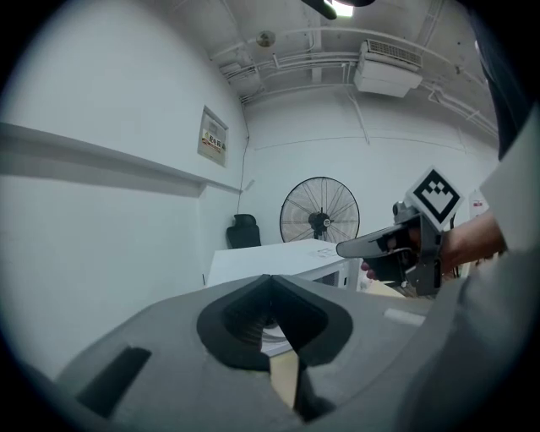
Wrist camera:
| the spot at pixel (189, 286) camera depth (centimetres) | 96.9 |
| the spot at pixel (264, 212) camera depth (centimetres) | 178.0 |
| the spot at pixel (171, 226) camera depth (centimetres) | 86.0 |
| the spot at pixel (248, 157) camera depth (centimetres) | 176.7 |
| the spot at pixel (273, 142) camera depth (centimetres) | 173.2 |
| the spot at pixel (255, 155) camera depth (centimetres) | 180.4 |
